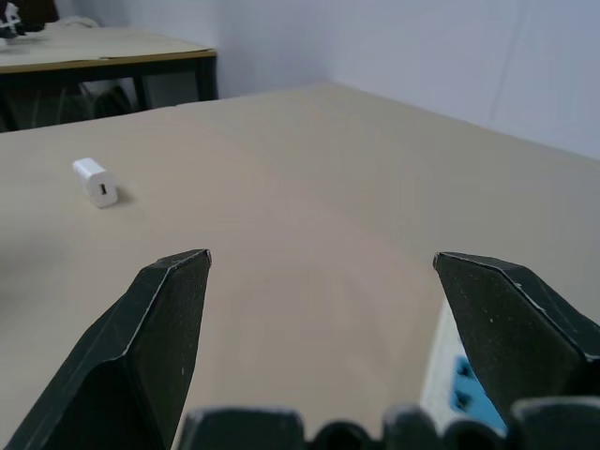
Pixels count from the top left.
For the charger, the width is 2.9cm.
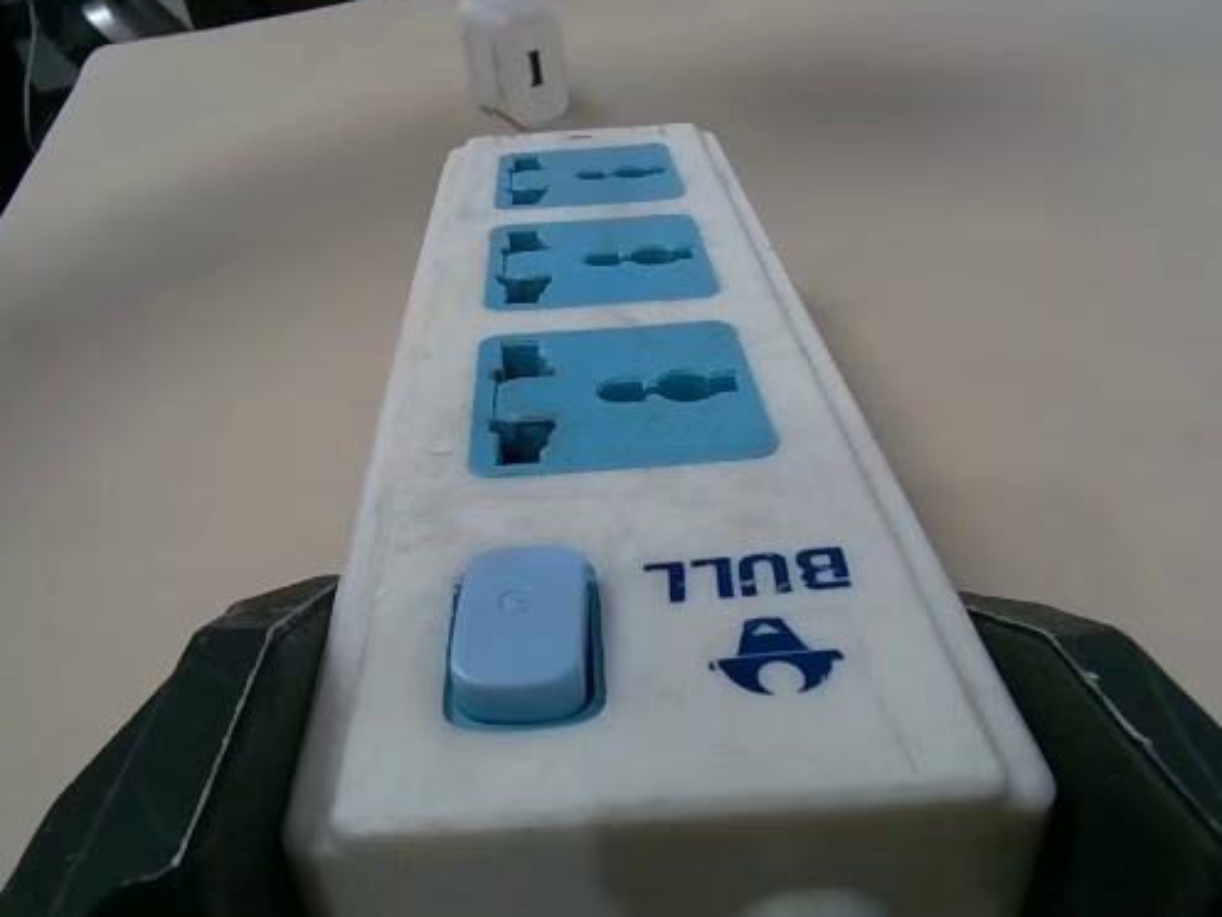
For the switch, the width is 1.2cm.
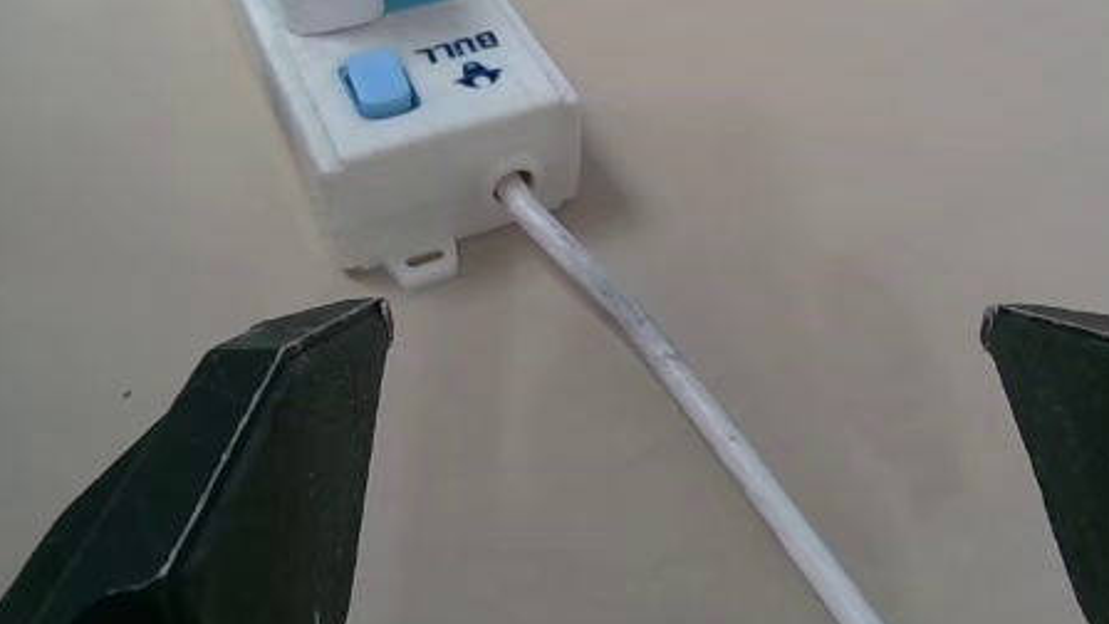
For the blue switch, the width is 1.3cm.
